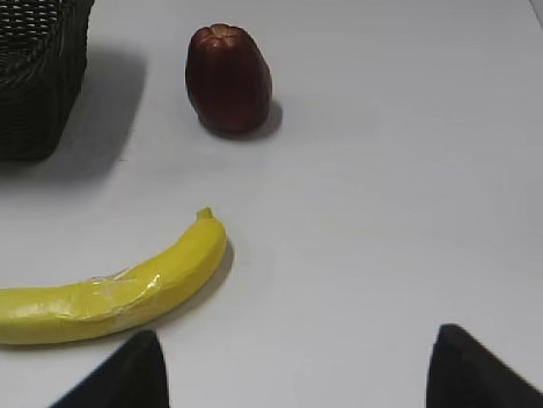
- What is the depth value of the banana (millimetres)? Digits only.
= 360
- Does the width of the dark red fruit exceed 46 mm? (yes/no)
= Yes.
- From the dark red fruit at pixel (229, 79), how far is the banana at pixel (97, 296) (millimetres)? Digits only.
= 206
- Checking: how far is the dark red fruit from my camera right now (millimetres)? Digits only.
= 457
